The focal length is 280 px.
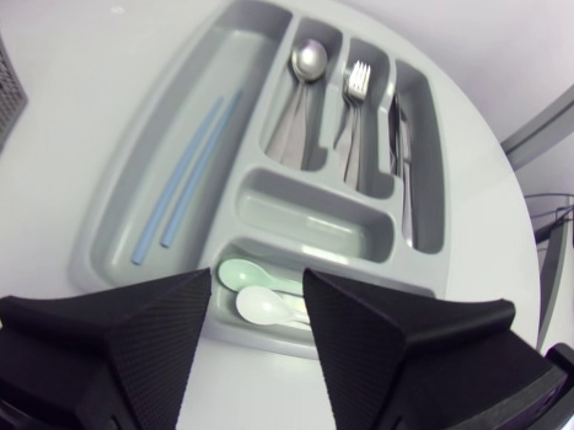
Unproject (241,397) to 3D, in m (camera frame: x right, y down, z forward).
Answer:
(-0.030, 0.135, 0.173)

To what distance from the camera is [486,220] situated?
0.336 meters

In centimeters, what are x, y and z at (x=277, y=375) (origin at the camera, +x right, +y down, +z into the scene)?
(-0.5, 12.2, 18.7)

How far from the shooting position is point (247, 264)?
201 mm

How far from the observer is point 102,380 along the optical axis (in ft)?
0.131

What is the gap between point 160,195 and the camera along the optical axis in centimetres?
20.3

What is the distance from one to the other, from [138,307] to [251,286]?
0.144 metres

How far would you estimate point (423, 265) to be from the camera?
212mm

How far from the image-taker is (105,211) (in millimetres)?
154

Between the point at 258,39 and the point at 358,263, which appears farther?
the point at 258,39

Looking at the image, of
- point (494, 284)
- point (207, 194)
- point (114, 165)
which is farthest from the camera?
point (494, 284)

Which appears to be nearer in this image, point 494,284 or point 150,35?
point 150,35

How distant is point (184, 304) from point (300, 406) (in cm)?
15.9

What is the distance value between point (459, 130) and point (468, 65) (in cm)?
30.9

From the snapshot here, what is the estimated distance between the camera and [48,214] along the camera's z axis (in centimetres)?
16.8

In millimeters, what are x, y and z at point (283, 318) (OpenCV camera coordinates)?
(-2, 78, 200)

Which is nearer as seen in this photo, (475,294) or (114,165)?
(114,165)

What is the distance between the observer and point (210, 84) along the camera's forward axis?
0.263 m

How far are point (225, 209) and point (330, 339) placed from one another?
0.358 ft

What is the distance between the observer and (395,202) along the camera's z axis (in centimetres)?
21.9

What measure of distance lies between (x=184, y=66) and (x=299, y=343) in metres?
0.239

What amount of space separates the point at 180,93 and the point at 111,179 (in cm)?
10.9

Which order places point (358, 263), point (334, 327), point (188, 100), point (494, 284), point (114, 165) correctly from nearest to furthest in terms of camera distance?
point (334, 327)
point (114, 165)
point (358, 263)
point (188, 100)
point (494, 284)
